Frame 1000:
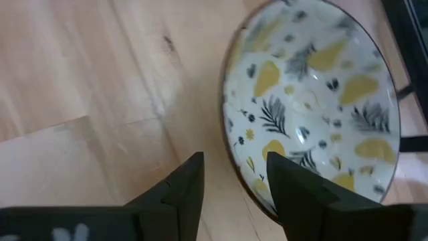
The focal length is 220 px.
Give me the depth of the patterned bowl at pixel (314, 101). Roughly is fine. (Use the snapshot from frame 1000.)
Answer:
Estimated at 6 inches.
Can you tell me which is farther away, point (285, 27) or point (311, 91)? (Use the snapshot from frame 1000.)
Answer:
Point (311, 91) sits farther back.
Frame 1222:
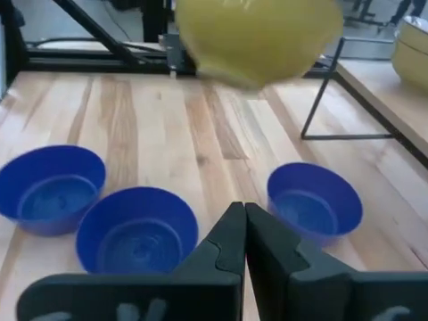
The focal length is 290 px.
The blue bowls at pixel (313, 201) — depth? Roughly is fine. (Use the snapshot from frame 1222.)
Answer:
Around 16 inches.
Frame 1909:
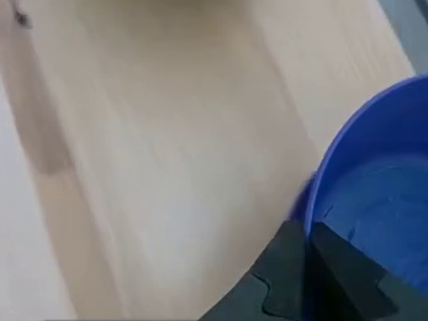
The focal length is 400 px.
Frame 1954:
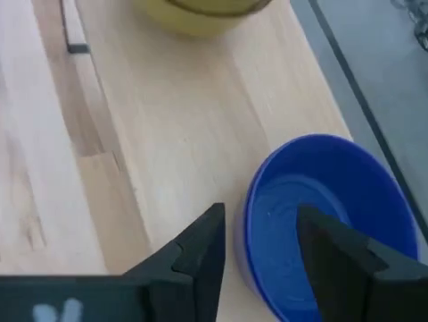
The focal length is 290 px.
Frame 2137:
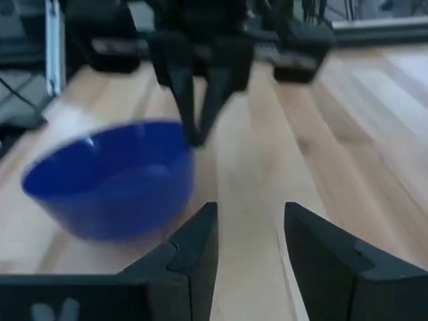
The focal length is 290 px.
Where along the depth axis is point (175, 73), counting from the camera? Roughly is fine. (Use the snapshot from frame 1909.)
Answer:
Roughly 8 inches.
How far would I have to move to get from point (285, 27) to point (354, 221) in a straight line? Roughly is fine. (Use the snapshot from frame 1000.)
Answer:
4 inches or so.
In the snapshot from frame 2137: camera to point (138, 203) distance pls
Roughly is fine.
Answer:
7 inches from the camera.
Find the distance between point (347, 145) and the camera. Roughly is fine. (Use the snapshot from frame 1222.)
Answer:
I'd say 20 inches.
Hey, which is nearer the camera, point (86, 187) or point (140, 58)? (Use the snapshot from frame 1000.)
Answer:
Pretty sure it's point (86, 187).
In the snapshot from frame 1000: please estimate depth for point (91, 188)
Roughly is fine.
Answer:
I'd say 4 inches.
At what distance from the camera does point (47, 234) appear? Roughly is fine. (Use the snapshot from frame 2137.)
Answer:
It's roughly 9 inches from the lens.
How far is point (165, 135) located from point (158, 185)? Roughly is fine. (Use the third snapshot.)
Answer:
1 inch
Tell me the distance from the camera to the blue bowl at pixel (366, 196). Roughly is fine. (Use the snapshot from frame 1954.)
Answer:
Depth: 8 inches.
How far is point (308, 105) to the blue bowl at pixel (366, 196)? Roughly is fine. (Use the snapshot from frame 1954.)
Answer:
About 4 inches.
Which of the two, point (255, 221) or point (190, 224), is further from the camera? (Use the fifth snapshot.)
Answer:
Point (255, 221) is further away.
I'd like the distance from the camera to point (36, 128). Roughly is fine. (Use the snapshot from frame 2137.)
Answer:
Estimated at 14 inches.
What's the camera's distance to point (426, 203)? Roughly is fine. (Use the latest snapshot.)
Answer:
Close to 9 inches.
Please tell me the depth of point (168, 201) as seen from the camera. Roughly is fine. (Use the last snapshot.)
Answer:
The camera is 8 inches from point (168, 201).
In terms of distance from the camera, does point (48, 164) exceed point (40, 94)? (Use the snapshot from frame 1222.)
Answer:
Nope
